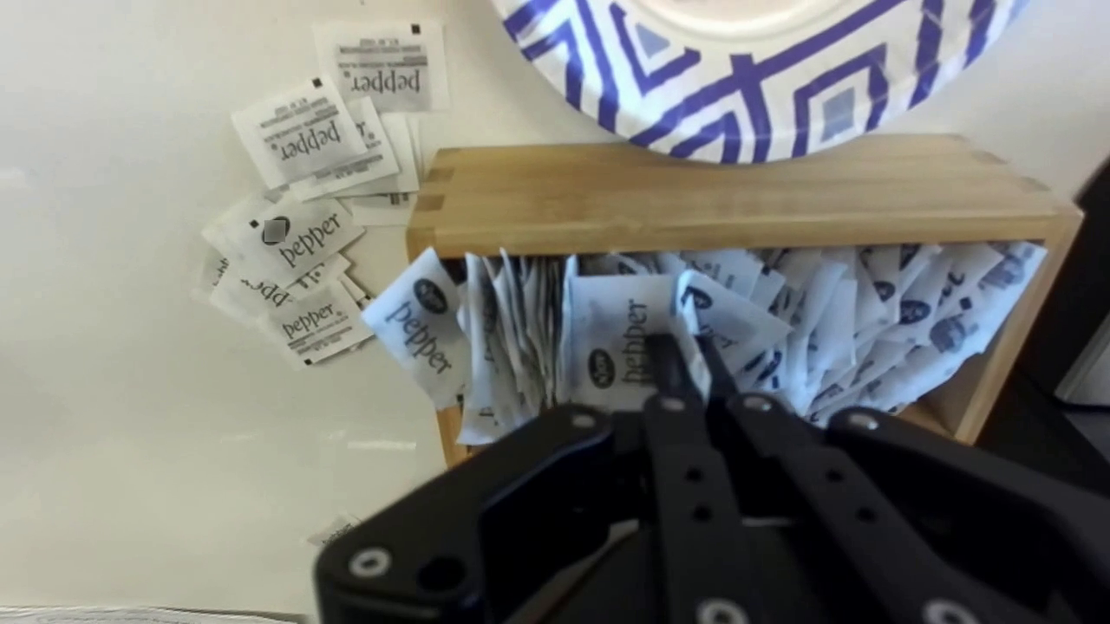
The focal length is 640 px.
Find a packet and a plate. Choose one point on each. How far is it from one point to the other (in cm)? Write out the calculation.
Packet: at (298, 133), depth ≈ 20.7 cm
Plate: at (726, 81), depth ≈ 18.4 cm
Gap in the image plane ≈ 13.3 cm
Depth gap = 20.7 - 18.4 = 2.3 cm
Straight-line distance = √(gap in the image plane² + depth gap²) = √(13.3² + 2.3²) = 13.5 cm
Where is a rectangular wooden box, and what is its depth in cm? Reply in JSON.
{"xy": [533, 200], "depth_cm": 17.5}
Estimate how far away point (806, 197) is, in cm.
17.2
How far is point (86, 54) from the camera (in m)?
0.193
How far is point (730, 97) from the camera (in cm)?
18.1
